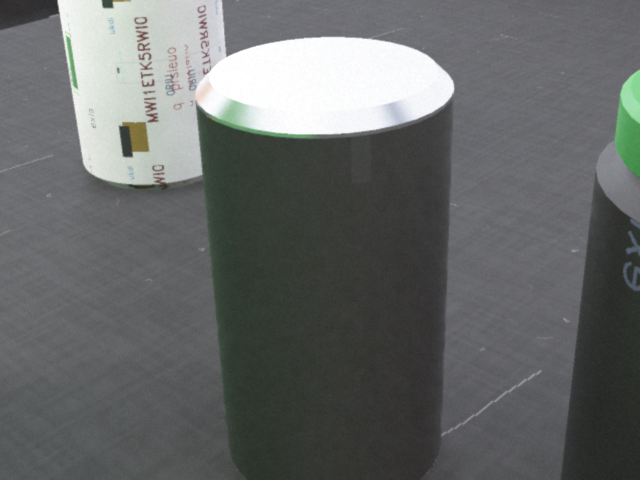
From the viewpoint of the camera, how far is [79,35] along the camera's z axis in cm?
44.3

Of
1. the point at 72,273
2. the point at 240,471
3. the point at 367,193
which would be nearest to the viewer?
the point at 367,193

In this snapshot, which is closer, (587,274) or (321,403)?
(587,274)

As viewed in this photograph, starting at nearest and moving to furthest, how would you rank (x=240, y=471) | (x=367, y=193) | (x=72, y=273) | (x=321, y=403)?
(x=367, y=193)
(x=321, y=403)
(x=240, y=471)
(x=72, y=273)

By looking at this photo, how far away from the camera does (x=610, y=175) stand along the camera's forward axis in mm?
218

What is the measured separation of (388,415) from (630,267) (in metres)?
0.08

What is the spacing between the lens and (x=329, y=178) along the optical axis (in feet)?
0.74

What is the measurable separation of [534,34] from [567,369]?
40.2cm

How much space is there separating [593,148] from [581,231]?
3.74 inches

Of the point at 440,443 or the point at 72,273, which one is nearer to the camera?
the point at 440,443

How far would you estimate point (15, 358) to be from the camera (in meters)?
0.35

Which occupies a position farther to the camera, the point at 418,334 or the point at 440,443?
the point at 440,443

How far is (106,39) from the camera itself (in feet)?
1.43

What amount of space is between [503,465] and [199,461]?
0.09m

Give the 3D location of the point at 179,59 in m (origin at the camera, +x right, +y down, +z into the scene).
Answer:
(-0.064, -0.082, 0.445)

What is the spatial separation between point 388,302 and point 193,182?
0.827 ft

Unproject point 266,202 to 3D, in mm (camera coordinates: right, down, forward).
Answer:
(-13, -9, 233)

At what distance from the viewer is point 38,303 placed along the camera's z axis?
387 mm

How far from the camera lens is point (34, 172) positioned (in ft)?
1.64

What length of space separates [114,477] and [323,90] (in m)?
0.14

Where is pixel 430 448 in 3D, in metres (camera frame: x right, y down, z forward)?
(0.032, 0.061, 0.284)

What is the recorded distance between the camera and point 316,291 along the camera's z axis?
241 millimetres

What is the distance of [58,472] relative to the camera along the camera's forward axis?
0.30m
